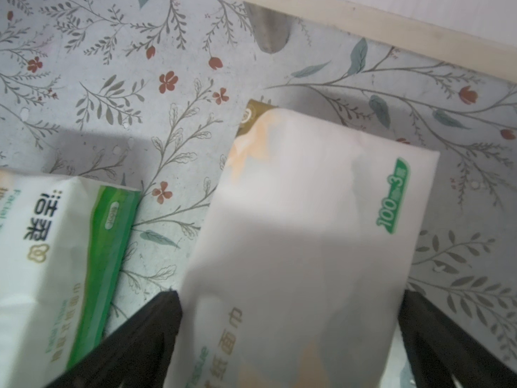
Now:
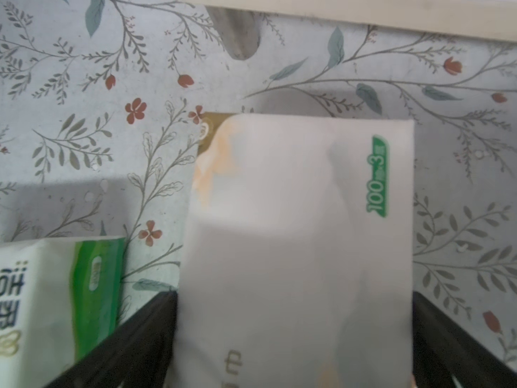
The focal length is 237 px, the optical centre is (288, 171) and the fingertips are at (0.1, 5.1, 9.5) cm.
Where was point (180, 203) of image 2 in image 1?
[191, 172]
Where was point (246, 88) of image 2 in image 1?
[268, 80]
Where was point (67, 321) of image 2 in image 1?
[84, 248]
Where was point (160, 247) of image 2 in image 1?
[168, 206]
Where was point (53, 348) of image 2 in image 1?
[70, 267]
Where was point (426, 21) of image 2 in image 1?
[436, 51]
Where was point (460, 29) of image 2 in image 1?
[469, 64]
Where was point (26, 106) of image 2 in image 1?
[77, 61]
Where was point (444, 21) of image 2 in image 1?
[453, 54]
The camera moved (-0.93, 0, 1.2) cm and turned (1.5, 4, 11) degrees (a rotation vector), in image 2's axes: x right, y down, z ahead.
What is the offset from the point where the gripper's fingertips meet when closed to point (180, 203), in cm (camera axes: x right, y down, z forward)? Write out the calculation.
In image 1: (191, 172)
Lens distortion: small
With the camera's turn undone = (191, 172) rotated by (-1.5, -4, -11) degrees = (174, 199)
Shift in x = 174 − 180 = -6 px, too small to triangulate
Estimated depth ≈ 15.0 cm
Right of the camera = (x − centre x) × depth ÷ focal length = (180 − 288) × 15.0 ÷ 237 = -6.8 cm
Down from the camera = (y − centre y) × depth ÷ focal length = (203 − 171) × 15.0 ÷ 237 = 2.0 cm
Offset = (right, down, depth) − fingertips = (-6.8, 2.0, 15.0) − (0.1, 5.1, 9.5) = (-6.9, -3.1, 5.5) cm
Is that point where the fingertips would close? no
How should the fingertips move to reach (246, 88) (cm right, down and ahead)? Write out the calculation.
In image 1: (268, 80)
Lens distortion: small, but non-square pixels can throw off triangulation
Estimated depth ≈ 16.2 cm
Right of the camera ≈ -2.8 cm
Down from the camera ≈ -5.3 cm
Offset = (right, down, depth) − fingertips = (-2.8, -5.3, 16.2) − (0.1, 5.1, 9.5) = (-2.9, -10.4, 6.7) cm
Is that point where the fingertips would close? no
